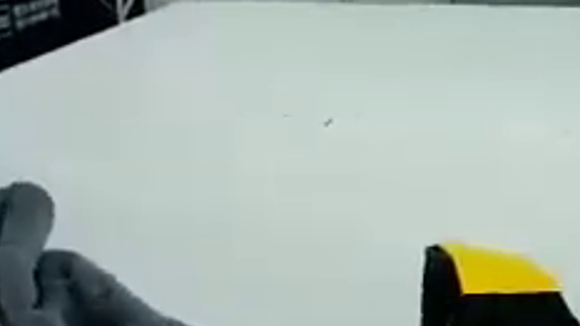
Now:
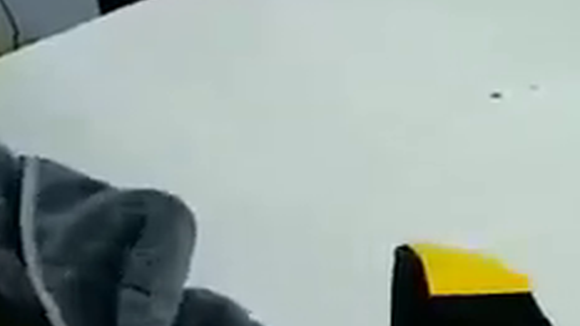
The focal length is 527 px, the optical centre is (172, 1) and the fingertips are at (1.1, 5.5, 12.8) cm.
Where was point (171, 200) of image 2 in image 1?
[33, 191]
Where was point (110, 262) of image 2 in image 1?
out of view
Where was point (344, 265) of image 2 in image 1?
[220, 256]
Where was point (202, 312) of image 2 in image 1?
[57, 271]
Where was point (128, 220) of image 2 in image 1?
out of view
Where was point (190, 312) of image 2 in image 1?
[49, 275]
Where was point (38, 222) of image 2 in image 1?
out of view
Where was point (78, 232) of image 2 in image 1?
out of view
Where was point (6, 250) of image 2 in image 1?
out of view
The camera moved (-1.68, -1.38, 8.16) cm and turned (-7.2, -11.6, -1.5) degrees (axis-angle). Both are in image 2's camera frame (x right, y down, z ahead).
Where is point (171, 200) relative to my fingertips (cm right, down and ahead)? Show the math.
Same point in image 1: (33, 191)
Lens distortion: large, but it has little effect on this depth
With the camera's turn undone = (33, 191) rotated by (7.2, 11.6, 1.5) degrees = (142, 112)
Disparity in y = 112 − 200 = -88 px
Pixels from centre = 112 − 1 = 111 px
Depth = (focal length × move down − pixels from centre × move ahead) / disparity = (527 × (-1.38) − 111 × 8.16) / (-88) = (-727.26 − 905.76) / (-88) = -1633.02 / (-88) = 18.6 cm
Right of the camera ≈ 0.0 cm
Down from the camera ≈ 7.4 cm
Offset = (right, down, depth) − fingertips = (0.0, 7.4, 18.6) − (1.1, 5.5, 12.8) = (-1.1, 1.9, 5.8) cm
Between the fingers? no
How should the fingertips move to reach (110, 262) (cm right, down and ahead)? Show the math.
Same point in image 1: out of view, so can't triangulate
Depth by eye ≈ 17.3 cm
Right of the camera ≈ -2.2 cm
Down from the camera ≈ 9.4 cm
Offset = (right, down, depth) − fingertips = (-2.2, 9.4, 17.3) − (1.1, 5.5, 12.8) = (-3.3, 3.9, 4.5) cm
Between the fingers? no
